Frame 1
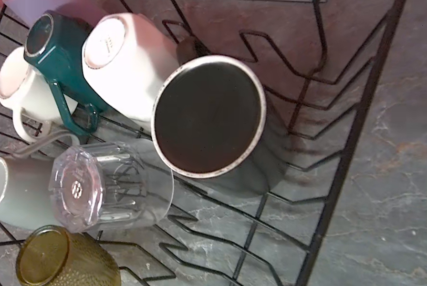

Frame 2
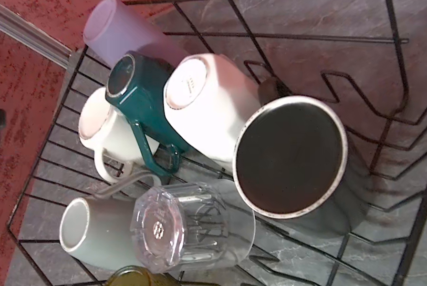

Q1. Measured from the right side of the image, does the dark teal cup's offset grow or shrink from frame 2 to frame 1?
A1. grow

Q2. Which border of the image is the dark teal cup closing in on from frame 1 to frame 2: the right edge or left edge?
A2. right edge

